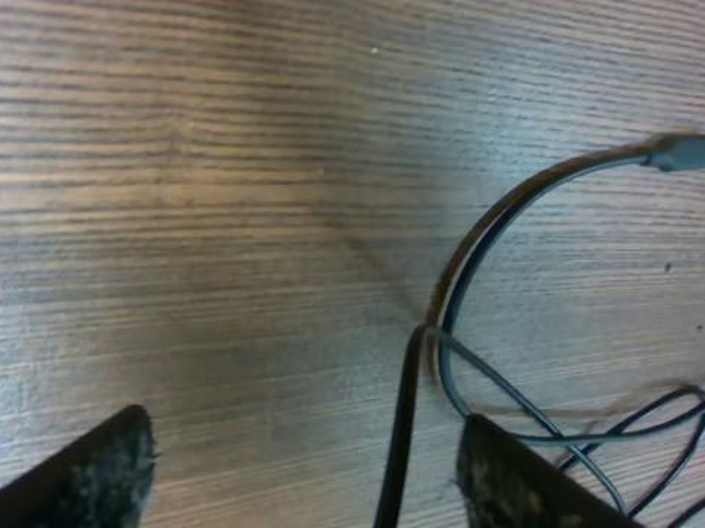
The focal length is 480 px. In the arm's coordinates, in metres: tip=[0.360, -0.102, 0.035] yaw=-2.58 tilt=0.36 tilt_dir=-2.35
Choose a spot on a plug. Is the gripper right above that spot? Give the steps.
Plug: pixel (682, 151)
Where the gripper would land: (251, 324)
Gap right in the picture ≈ 0.163 m
Gap up in the picture ≈ 0.043 m
Picture right, in the arm's axes = (cos(yaw), sin(yaw)) = (cos(-2.58), sin(-2.58)) = (-0.846, -0.533)
Picture up, in the arm's axes = (-sin(yaw), cos(yaw)) = (0.533, -0.846)
Move = gap right · picture right + gap up · picture up = 0.163 · (-0.846, -0.533) + 0.043 · (0.533, -0.846) = (-0.115, -0.123) m
Goal = tip + move = (0.360, -0.102) + (-0.115, -0.123) = (0.245, -0.225) m
Length of the move = √((-0.115)² + (-0.123)²) = 0.168 m
Lined up (within 0.02 m)? 0.168 ≥ 0.02, so no
